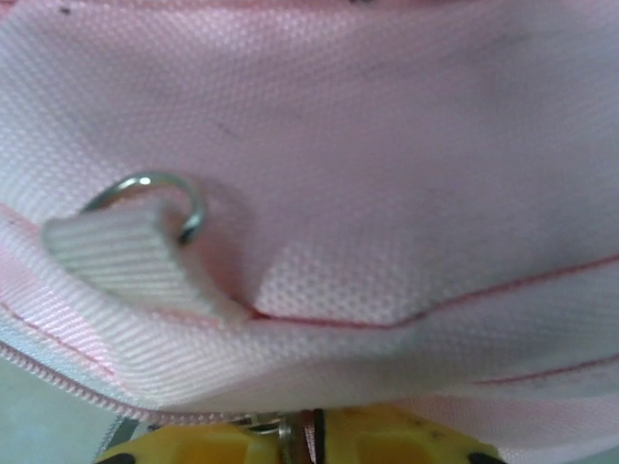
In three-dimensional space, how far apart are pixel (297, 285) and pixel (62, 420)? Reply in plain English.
The distance of pixel (297, 285) from pixel (62, 420) is about 5.0 in.
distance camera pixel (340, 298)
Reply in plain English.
From the lens, pixel (340, 298) is about 2.5 in away.
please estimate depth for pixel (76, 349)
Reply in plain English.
The camera sees pixel (76, 349) at a depth of 3.0 in.
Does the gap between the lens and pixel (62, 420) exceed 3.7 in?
yep
